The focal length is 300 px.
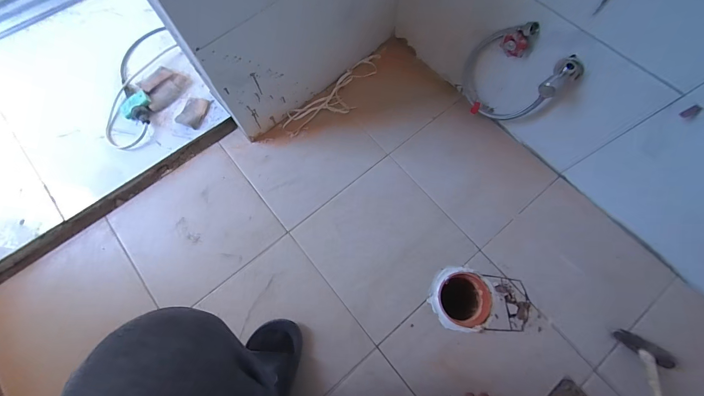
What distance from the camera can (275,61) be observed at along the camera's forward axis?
614mm

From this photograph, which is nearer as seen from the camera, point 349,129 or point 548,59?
point 548,59

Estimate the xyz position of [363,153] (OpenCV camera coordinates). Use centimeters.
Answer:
(2.8, -10.7, 72.9)

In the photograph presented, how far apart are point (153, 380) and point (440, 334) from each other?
0.536m

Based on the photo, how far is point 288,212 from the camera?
68.2cm

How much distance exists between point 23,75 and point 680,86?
158.6cm

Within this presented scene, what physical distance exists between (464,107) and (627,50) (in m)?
0.345

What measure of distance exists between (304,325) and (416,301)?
0.232 m

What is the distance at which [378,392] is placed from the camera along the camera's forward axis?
55.2cm

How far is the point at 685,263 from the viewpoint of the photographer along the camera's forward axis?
71.4cm

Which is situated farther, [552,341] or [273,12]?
[552,341]

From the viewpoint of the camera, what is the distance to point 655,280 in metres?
0.618

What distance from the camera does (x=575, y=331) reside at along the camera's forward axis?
1.996ft

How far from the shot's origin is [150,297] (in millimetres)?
620

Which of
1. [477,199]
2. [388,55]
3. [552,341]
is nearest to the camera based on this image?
[552,341]

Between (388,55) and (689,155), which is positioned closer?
(689,155)

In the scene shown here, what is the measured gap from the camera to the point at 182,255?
65.2 cm

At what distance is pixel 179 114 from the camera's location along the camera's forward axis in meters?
0.735

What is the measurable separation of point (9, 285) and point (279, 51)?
76.4cm

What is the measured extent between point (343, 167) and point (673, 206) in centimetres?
79.2

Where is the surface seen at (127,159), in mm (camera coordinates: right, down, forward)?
(-528, -90, 703)

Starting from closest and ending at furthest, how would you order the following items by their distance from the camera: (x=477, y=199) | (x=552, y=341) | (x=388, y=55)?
(x=552, y=341) < (x=477, y=199) < (x=388, y=55)

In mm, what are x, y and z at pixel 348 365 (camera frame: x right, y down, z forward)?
(-6, 323, 576)
